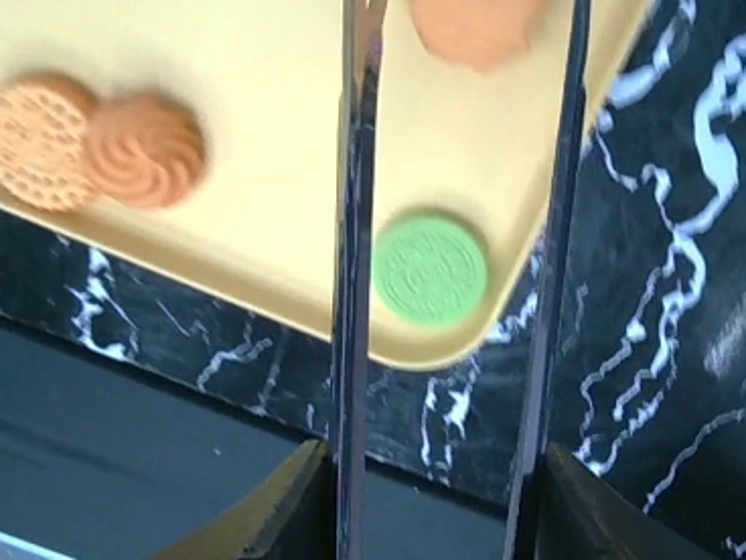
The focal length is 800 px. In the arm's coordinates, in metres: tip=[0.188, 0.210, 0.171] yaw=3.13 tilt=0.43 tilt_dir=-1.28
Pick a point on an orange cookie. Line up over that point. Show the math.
Orange cookie: pixel (35, 116)
Going straight down, the gripper lands at: (494, 216)
Error right in the picture ≈ -0.163 m
Error up in the picture ≈ 0.036 m
Picture right, in the arm's axes = (cos(yaw), sin(yaw)) = (cos(3.13), sin(3.13)) = (-1.000, 0.012)
Picture up, in the arm's axes = (-sin(yaw), cos(yaw)) = (-0.012, -1.000)
Move = error right × picture right + error up × picture up = -0.163 × (-1.000, 0.012) + 0.036 × (-0.012, -1.000) = (0.163, -0.038) m
New position = tip + move = (0.188, 0.210) + (0.163, -0.038) = (0.351, 0.172) m
Length of the move = √(0.163² + (-0.038)²) = 0.167 m
Lined up before moving (within 0.02 m)? 0.167 ≥ 0.02, so no
